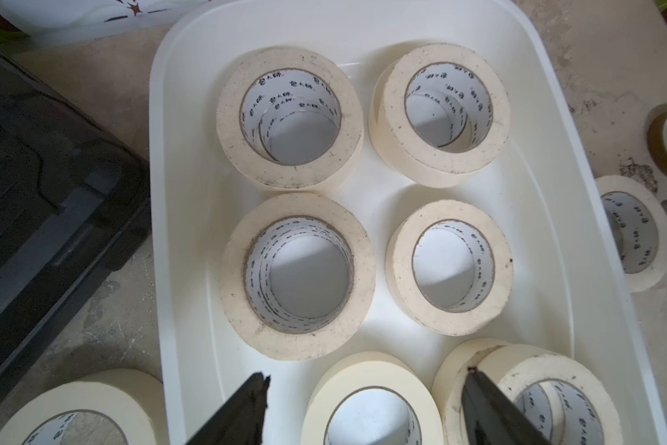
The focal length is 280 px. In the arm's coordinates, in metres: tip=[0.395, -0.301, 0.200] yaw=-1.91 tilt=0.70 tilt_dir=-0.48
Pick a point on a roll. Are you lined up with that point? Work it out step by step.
Roll: pixel (441, 111)
Where the gripper would land if it went straight down: (354, 341)
Gap right in the picture ≈ 0.103 m
Gap up in the picture ≈ 0.227 m
Picture right, in the arm's axes = (cos(yaw), sin(yaw)) = (cos(-1.91), sin(-1.91)) = (-0.333, -0.943)
Picture up, in the arm's axes = (-sin(yaw), cos(yaw)) = (0.943, -0.333)
Move = gap right × picture right + gap up × picture up = 0.103 × (-0.333, -0.943) + 0.227 × (0.943, -0.333) = (0.180, -0.173) m
New position = tip + move = (0.395, -0.301) + (0.180, -0.173) = (0.575, -0.474) m
Distance to move = √(0.180² + (-0.173)²) = 0.250 m
Lined up (within 0.02 m)? 0.250 ≥ 0.02, so no
